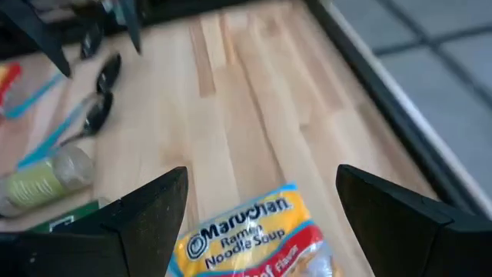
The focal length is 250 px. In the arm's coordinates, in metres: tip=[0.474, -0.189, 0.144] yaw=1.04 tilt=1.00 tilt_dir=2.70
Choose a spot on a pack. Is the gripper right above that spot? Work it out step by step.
Pack: at (247, 238)
Where the gripper would land: (277, 244)
Offset right in the image: about -0.024 m
Offset up in the image: about 0.005 m
Image right, in the arm's axes = (cos(yaw), sin(yaw)) = (cos(1.04), sin(1.04)) = (0.506, 0.862)
Image up, in the arm's axes = (-sin(yaw), cos(yaw)) = (-0.862, 0.506)
Move = offset right * image right + offset up * image up = -0.024 * (0.506, 0.862) + 0.005 * (-0.862, 0.506) = (-0.016, -0.018) m
New position = tip + move = (0.474, -0.189) + (-0.016, -0.018) = (0.458, -0.207) m
Distance to move = sqrt((-0.016)^2 + (-0.018)^2) = 0.024 m
Lined up (within 0.02 m)? 0.024 >= 0.02, so no
